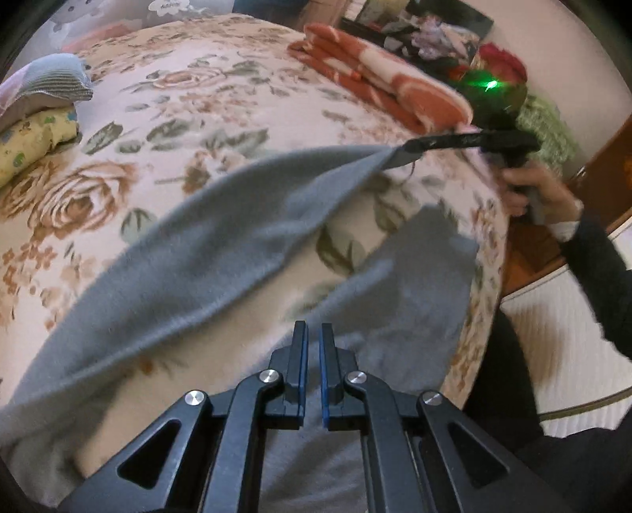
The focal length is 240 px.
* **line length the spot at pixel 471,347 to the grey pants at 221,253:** 32.4 cm.
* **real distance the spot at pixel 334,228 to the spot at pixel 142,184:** 23.1 cm.
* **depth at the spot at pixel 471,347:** 26.7 cm.
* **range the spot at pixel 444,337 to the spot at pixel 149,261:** 30.3 cm.
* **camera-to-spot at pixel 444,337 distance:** 23.5 cm.
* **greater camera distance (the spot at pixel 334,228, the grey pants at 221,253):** The spot at pixel 334,228.
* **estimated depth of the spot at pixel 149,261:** 17.3 cm.
